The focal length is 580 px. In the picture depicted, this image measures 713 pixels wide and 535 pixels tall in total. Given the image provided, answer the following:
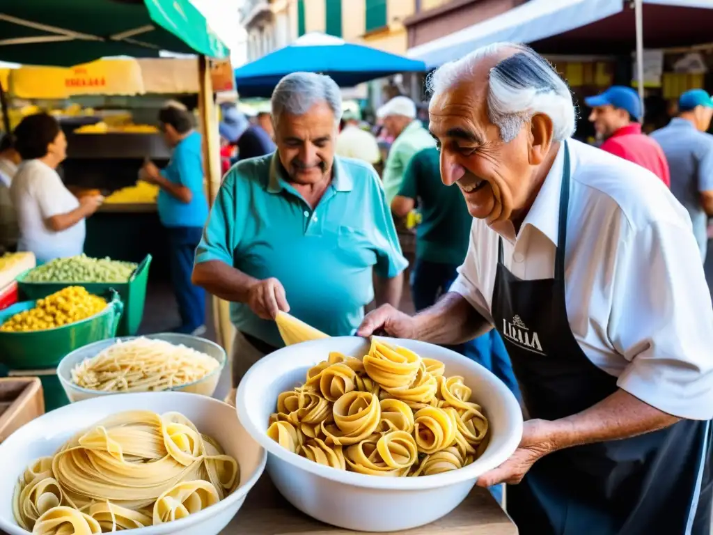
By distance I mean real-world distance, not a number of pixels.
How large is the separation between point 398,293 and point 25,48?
4008 millimetres

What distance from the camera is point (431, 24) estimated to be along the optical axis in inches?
557

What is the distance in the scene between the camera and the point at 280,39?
98.4ft

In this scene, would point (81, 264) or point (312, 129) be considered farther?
point (81, 264)

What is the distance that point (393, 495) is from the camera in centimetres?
101

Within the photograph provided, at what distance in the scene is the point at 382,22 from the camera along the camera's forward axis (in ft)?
60.3

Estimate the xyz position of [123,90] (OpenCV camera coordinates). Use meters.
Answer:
(-2.16, -1.65, 5.40)

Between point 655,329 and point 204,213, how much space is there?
4.52 m

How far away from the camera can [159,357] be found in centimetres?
185

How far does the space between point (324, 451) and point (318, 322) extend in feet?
3.87

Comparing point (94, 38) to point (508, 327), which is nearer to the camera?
point (508, 327)

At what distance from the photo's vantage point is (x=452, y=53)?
732 centimetres

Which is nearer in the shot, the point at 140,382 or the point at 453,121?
the point at 453,121

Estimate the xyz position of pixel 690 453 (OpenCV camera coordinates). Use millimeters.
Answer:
(884, 493, 1540)

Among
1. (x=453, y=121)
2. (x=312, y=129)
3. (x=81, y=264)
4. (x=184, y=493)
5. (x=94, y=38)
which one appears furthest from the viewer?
(x=94, y=38)

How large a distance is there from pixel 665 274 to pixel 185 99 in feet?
23.6

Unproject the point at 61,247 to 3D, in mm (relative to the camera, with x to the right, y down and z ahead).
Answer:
(-1953, -131, 3852)

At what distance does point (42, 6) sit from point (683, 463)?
4030 mm

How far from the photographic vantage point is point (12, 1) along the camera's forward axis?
3.47 metres

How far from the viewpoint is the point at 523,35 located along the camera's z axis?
5586 mm

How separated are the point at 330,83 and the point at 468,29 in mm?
6071

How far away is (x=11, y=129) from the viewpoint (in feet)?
21.9

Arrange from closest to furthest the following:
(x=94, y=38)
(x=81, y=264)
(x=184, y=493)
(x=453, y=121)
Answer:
(x=184, y=493) < (x=453, y=121) < (x=81, y=264) < (x=94, y=38)
